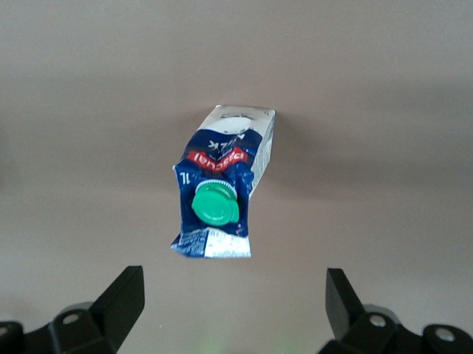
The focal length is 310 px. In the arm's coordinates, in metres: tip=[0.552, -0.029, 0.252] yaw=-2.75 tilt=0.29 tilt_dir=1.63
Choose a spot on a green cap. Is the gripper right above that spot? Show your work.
Green cap: at (214, 203)
Where the gripper would land: (259, 170)
Offset right in the picture ≈ -0.026 m
Offset up in the picture ≈ 0.008 m, ignoring height (the point only appears below the landing spot because of the viewpoint)
Picture right, in the arm's axes = (cos(yaw), sin(yaw)) = (cos(-2.75), sin(-2.75)) = (-0.924, -0.382)
Picture up, in the arm's axes = (-sin(yaw), cos(yaw)) = (0.382, -0.924)
Move = offset right * picture right + offset up * picture up = -0.026 * (-0.924, -0.382) + 0.008 * (0.382, -0.924) = (0.027, 0.003) m
Goal = tip + move = (0.552, -0.029) + (0.027, 0.003) = (0.579, -0.026) m
Length of the move = sqrt(0.027^2 + 0.003^2) = 0.027 m
Lined up (within 0.02 m)? 0.027 >= 0.02, so no
